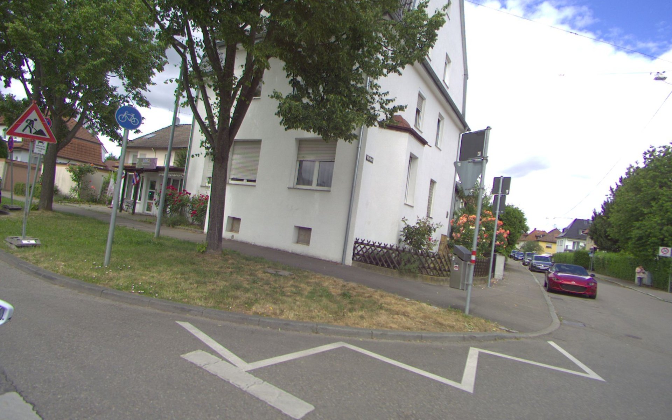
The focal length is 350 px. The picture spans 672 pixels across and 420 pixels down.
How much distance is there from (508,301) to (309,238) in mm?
6305

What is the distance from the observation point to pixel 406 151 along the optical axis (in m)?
11.5

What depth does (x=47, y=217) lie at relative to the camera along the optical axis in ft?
43.4

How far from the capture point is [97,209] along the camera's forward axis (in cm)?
2021

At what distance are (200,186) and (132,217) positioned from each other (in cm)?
416

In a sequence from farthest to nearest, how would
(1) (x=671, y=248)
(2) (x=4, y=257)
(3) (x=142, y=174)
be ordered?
(1) (x=671, y=248) > (3) (x=142, y=174) > (2) (x=4, y=257)

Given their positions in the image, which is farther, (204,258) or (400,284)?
(400,284)

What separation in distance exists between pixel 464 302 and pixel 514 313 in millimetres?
1180

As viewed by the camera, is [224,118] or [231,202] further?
[231,202]

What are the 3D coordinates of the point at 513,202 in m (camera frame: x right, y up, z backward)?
(12.82, 1.21, -25.20)

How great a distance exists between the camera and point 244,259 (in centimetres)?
898

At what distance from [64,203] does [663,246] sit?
3951 centimetres

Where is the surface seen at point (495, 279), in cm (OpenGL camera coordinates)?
(671, -248, -1471)

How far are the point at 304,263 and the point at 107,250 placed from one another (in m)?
4.88

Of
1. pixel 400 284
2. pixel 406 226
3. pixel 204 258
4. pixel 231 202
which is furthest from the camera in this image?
pixel 231 202

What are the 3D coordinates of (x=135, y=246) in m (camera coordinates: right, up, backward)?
(-5.28, -0.69, -9.02)

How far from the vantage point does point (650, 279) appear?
85.3 ft

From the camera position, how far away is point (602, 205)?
44230 mm

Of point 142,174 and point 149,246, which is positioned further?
point 142,174

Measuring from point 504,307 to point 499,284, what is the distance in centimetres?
524

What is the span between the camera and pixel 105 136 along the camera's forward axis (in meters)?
17.4

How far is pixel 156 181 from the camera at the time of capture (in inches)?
798

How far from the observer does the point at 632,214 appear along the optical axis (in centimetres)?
2740
